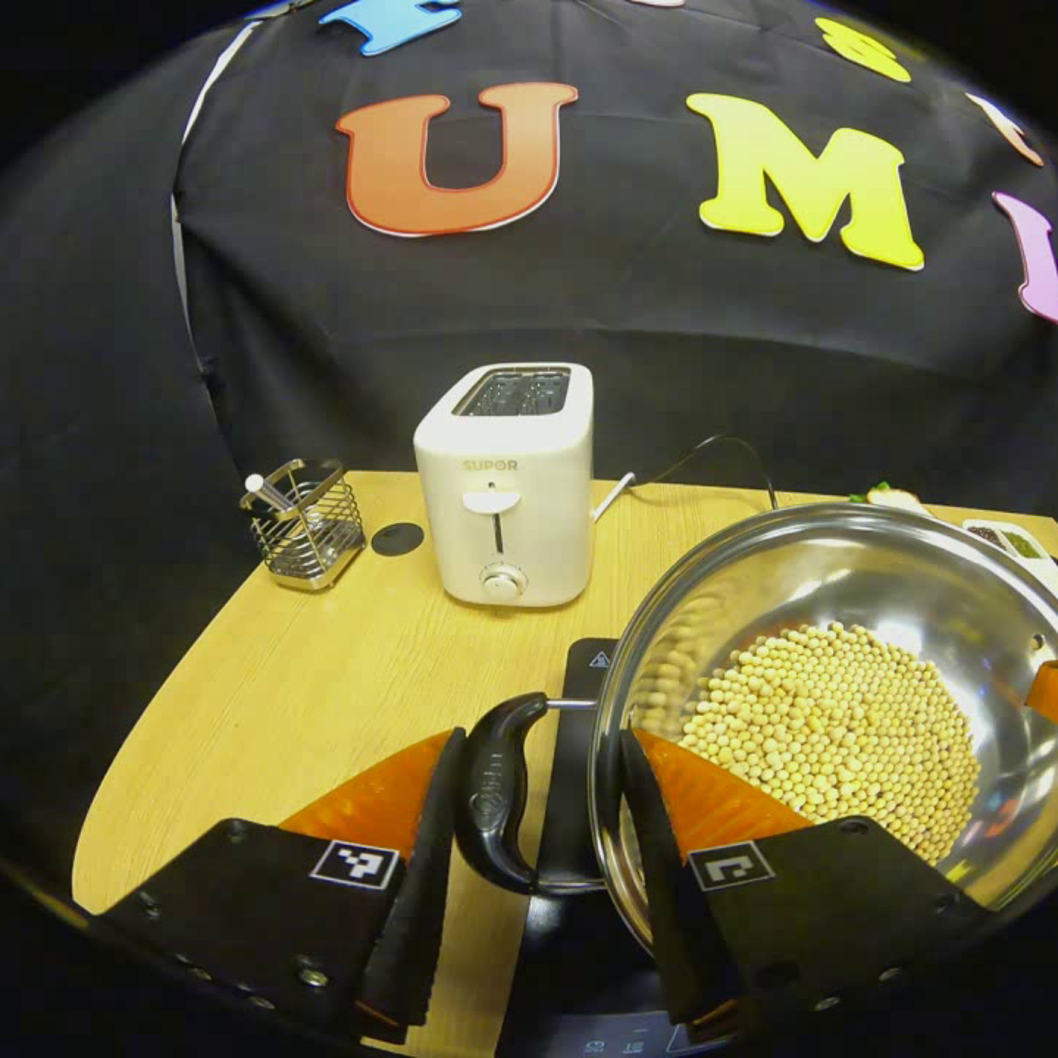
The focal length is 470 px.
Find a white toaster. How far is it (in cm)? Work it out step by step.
Position in the image: (506, 478)
Edges: (420, 486), (589, 486)
Size in pixels = 589 - 420 = 169 px
Real size ≈ 11.3 cm
Distance from the camera = focal length * real size / size in pixels = 470 * 11.3 / 169 = 31.4 cm
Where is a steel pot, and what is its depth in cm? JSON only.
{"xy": [870, 588], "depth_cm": 21.6}
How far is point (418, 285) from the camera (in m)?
0.468
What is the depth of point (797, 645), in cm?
21.2
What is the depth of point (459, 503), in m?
0.303
